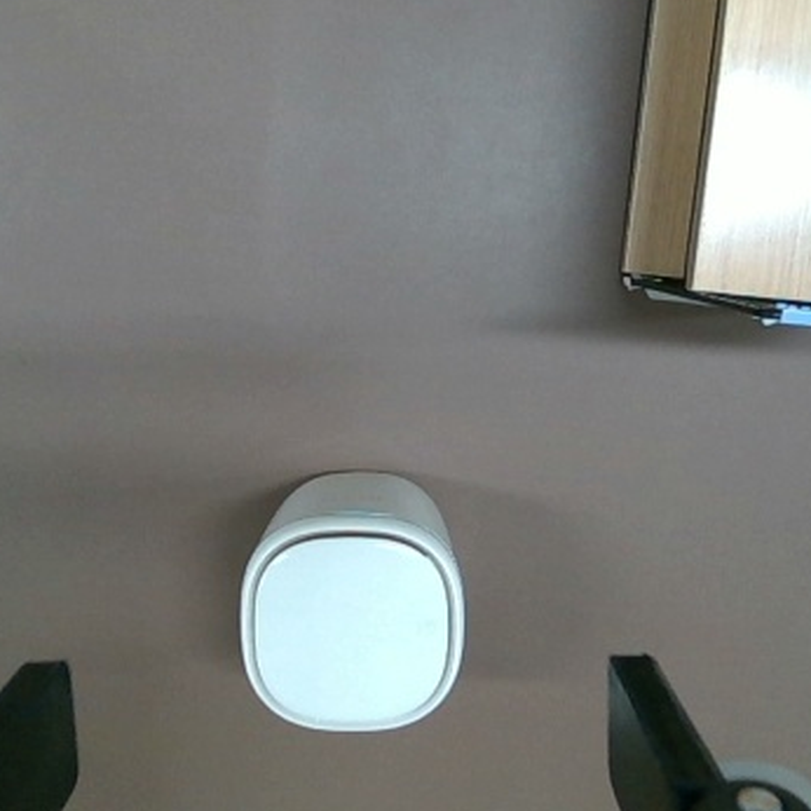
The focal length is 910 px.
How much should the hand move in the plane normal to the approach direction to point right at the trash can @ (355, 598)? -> Left 2.3 cm / down 14.8 cm.
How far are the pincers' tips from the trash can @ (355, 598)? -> 39.4 cm.
